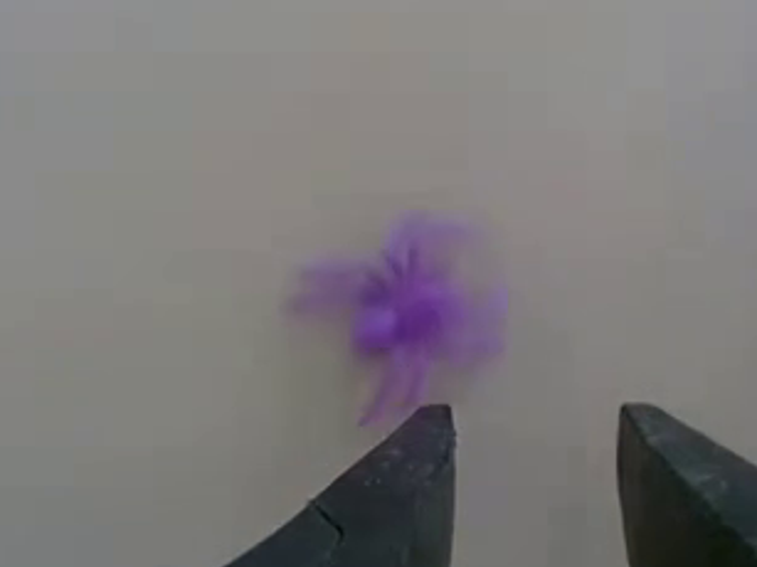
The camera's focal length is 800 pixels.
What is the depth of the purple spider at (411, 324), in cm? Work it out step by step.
True size: about 2.3 cm
Endpoints: (371, 259), (445, 379)
Apparent size = sqrt((445 - 371)^2 + (379 - 259)^2) = 141 px
Depth = focal length * true size / apparent size = 800 * 2.3 / 141 = 13.0 cm
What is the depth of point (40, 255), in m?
0.125
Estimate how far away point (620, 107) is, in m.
0.135
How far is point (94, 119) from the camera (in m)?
0.128
